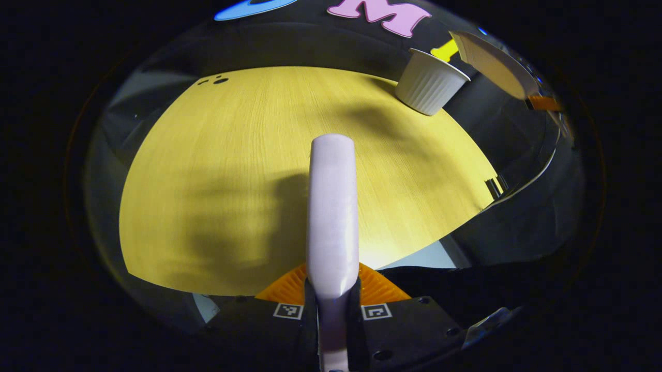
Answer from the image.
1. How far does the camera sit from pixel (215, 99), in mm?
283
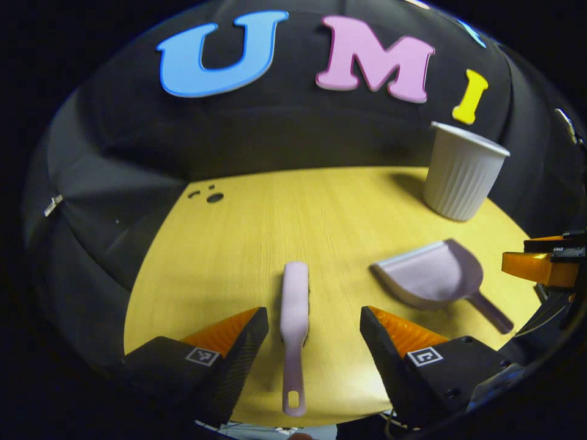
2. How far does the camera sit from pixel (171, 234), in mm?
436
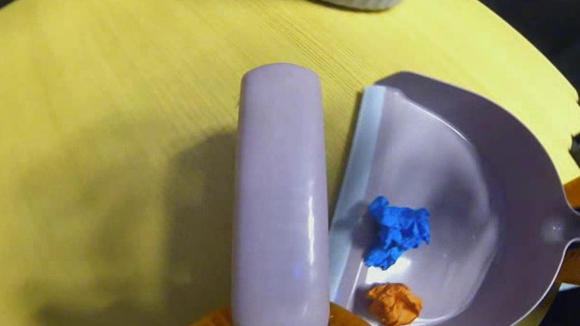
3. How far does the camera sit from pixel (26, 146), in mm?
146
